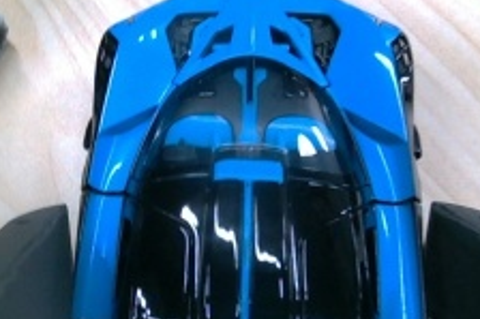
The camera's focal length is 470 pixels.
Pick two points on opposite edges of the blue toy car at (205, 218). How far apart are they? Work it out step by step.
Physical span ≈ 5.6 cm
Opposite edges: (82, 218), (418, 218)
Span in the image = 418 - 82 = 336 px
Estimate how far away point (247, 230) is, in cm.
6.8
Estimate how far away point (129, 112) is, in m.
0.096
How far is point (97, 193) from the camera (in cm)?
8.4
